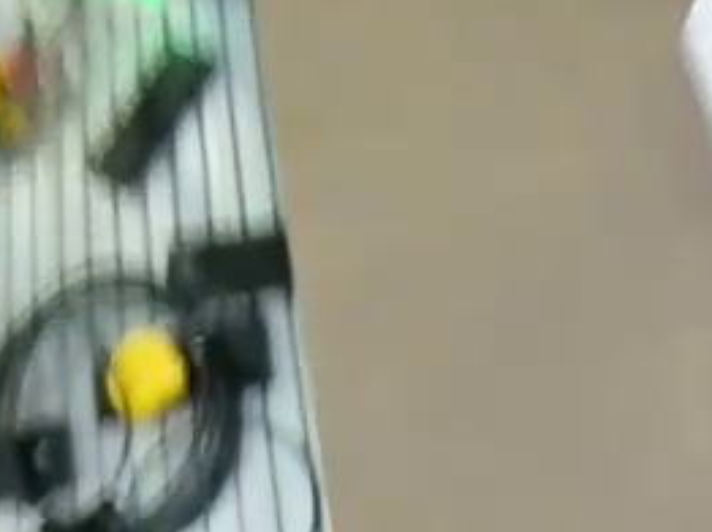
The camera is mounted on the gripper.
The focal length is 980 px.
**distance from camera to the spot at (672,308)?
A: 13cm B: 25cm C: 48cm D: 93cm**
C

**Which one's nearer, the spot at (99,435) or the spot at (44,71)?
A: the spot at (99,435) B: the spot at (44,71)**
A

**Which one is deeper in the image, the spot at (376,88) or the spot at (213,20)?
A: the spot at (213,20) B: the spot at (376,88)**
A

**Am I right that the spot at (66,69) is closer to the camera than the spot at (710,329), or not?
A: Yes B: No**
B

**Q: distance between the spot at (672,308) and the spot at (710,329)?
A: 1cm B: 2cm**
B

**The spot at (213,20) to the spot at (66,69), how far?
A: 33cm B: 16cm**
B

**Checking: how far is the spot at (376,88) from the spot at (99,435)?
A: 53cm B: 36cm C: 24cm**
B

